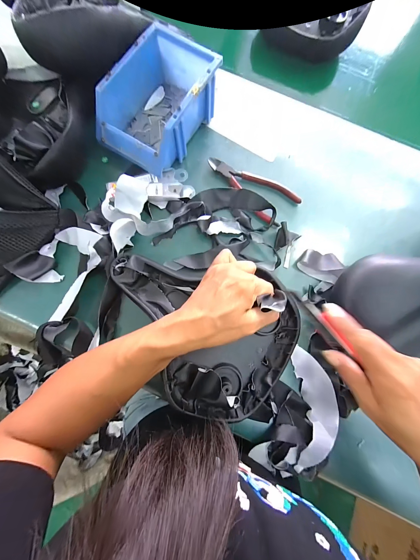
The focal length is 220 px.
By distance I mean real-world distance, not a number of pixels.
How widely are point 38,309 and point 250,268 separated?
30.8 centimetres

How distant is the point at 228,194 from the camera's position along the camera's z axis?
344 millimetres

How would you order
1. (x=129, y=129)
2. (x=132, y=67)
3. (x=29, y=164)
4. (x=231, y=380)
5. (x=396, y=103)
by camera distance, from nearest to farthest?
(x=231, y=380) < (x=29, y=164) < (x=132, y=67) < (x=129, y=129) < (x=396, y=103)

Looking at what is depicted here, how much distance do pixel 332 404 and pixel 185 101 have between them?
1.456 feet

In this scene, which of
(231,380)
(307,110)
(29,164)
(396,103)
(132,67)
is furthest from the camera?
(396,103)

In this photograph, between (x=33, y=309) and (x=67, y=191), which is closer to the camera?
(x=33, y=309)

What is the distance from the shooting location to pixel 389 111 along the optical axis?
634mm

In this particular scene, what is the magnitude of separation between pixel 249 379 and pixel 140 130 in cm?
41.5

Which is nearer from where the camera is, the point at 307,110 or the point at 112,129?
the point at 112,129

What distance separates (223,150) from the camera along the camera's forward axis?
1.233 feet

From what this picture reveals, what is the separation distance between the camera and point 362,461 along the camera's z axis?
32.6cm

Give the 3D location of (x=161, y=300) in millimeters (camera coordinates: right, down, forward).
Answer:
(-61, 26, 274)

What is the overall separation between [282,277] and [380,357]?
0.538ft

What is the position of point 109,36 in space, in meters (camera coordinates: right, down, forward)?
(-0.132, -0.320, 0.288)

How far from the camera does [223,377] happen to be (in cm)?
25.6

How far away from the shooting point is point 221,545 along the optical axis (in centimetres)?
13.1

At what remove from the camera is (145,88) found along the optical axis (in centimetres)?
36.0

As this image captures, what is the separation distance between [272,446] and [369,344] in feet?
0.650

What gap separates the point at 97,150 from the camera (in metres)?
0.352

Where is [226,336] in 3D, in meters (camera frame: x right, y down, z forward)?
(0.016, 0.052, 0.201)

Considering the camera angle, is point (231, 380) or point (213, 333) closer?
point (213, 333)

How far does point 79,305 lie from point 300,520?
326 millimetres

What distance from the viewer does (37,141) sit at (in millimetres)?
282
